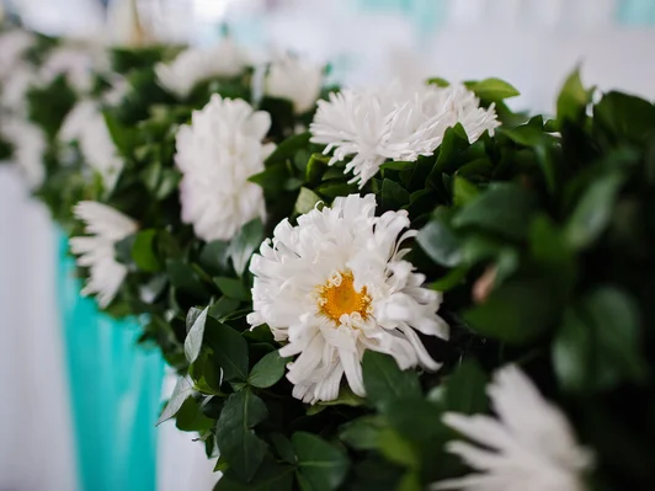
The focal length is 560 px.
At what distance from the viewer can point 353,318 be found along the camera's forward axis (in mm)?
333

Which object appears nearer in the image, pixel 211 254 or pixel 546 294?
pixel 546 294

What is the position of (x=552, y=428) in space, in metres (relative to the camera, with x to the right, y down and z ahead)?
(0.09, 0.07, 0.22)

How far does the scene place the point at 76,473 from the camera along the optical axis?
1.06 metres

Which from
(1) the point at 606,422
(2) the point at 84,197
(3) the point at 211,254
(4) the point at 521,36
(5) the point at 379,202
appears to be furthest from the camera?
(4) the point at 521,36

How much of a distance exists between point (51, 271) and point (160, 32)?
1.99 feet

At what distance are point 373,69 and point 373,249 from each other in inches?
61.5

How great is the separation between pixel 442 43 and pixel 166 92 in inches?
44.3

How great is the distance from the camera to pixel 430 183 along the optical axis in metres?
0.36

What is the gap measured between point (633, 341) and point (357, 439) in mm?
148

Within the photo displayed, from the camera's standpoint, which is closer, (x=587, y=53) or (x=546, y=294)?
(x=546, y=294)

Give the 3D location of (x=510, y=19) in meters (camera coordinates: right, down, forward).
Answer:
(0.54, -0.67, 1.66)

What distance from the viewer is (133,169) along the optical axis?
0.61 meters

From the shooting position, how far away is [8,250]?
1382 mm

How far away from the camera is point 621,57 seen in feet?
3.60

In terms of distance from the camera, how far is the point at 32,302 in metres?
1.31

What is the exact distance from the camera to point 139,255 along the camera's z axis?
51 cm

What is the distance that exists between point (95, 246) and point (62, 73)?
62cm

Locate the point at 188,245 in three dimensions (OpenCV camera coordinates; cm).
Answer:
(-13, 0, 53)

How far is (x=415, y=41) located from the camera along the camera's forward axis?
197 centimetres

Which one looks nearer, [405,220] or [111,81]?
[405,220]

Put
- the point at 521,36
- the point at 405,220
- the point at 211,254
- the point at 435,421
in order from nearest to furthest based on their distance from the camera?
1. the point at 435,421
2. the point at 405,220
3. the point at 211,254
4. the point at 521,36

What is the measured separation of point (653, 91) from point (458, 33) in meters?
0.70
